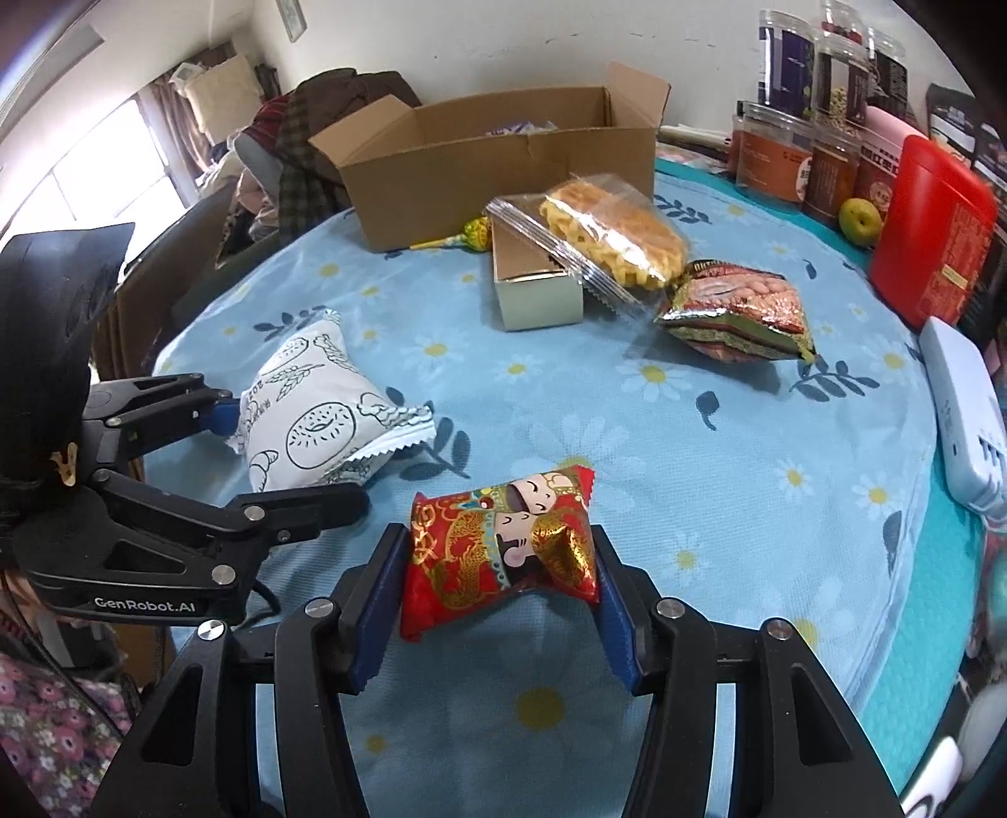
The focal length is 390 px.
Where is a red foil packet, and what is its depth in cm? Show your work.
Pixel: (488, 543)
Edge pixels: (407, 569), (591, 536)
Span in the image = √((591 - 407)² + (569 - 536)²) = 187 px
True span ≈ 4.9 cm
Distance = focal length × true span / span in the image = 390 × 4.9 / 187 = 10.2 cm
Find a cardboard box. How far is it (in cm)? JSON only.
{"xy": [421, 172], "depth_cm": 22.8}
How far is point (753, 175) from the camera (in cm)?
26.6
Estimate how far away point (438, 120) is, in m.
0.362
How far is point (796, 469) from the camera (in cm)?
13.1
